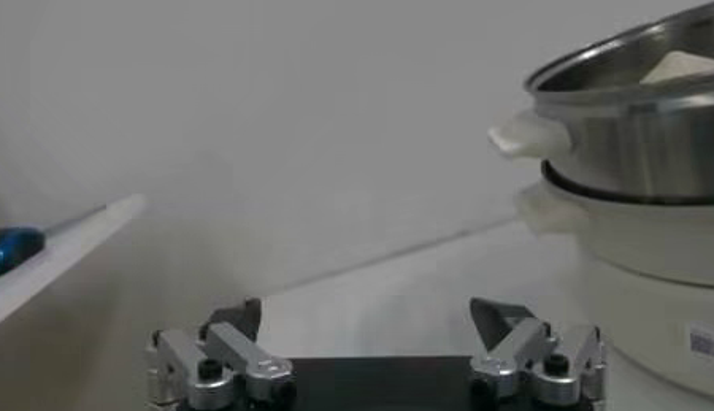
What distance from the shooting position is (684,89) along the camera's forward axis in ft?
0.890

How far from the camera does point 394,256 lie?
0.745 meters

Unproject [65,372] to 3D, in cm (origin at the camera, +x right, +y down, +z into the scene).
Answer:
(-46.9, 26.8, 82.8)

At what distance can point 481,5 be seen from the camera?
25.53 inches

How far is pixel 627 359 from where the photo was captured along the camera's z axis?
16.13 inches

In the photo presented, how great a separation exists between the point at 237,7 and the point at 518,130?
43.6cm

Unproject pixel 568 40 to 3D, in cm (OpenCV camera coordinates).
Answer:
(26.8, -20.8, 65.7)

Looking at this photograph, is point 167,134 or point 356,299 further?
point 167,134

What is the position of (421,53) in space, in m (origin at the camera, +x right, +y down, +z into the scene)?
(0.083, -0.196, 0.668)

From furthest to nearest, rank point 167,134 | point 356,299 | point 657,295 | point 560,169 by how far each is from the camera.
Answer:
point 167,134
point 356,299
point 560,169
point 657,295

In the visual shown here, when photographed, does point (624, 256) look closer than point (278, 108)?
Yes

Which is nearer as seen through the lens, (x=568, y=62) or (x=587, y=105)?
(x=587, y=105)

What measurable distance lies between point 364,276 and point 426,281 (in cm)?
10.0

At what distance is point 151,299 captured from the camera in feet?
2.576

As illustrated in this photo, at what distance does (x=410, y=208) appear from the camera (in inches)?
28.82

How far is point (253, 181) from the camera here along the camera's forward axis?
0.725 meters

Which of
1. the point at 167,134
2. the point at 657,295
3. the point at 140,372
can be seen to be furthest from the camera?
the point at 140,372

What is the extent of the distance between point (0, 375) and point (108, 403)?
0.183 metres

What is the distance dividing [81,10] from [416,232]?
0.541m

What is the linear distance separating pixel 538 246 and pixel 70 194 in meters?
0.644

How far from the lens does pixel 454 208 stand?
73.0cm

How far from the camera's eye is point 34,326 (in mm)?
806

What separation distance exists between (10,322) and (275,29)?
2.040ft
